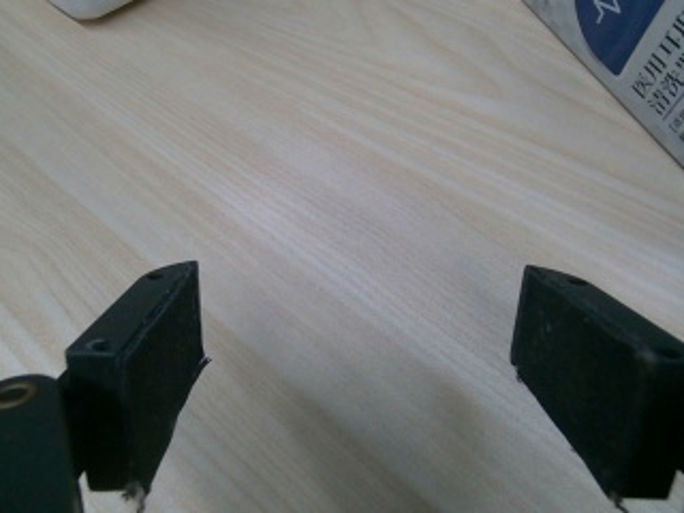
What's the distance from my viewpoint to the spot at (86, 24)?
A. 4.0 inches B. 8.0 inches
B. 8.0 inches
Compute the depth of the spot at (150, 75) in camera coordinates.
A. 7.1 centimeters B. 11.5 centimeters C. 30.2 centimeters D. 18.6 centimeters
D. 18.6 centimeters
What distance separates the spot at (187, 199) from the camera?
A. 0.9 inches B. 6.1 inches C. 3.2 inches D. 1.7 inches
B. 6.1 inches
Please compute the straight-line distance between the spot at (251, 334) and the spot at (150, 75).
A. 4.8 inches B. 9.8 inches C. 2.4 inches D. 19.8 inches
A. 4.8 inches
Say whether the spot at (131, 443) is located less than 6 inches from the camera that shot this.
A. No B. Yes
B. Yes
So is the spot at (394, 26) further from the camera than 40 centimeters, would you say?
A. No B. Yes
A. No
